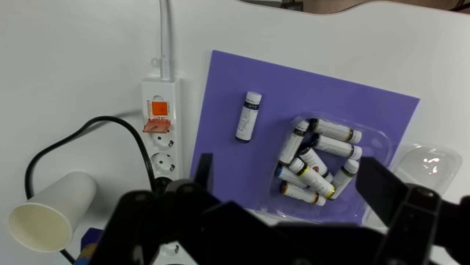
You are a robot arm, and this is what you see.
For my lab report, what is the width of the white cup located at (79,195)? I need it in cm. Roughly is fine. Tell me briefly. 8 centimeters, roughly.
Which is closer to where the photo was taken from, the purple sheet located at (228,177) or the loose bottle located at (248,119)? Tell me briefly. Going with the loose bottle.
